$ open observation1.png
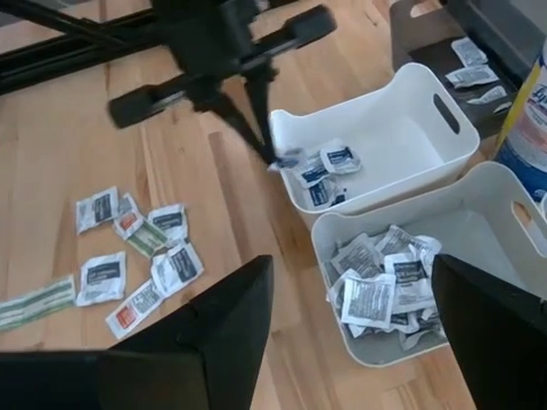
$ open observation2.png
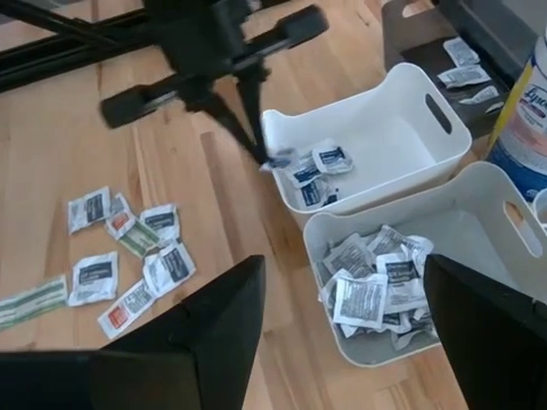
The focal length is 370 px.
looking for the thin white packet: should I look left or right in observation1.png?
Left

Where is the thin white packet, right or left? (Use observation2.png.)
Left

